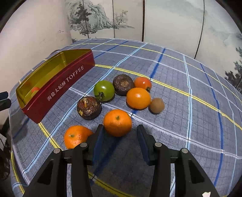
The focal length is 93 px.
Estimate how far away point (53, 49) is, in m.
1.142
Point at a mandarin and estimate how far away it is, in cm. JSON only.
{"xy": [117, 123], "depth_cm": 11.0}
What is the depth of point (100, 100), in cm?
15.1
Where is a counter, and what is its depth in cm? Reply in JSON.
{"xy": [188, 106], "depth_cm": 15.3}
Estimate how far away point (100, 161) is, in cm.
10.3
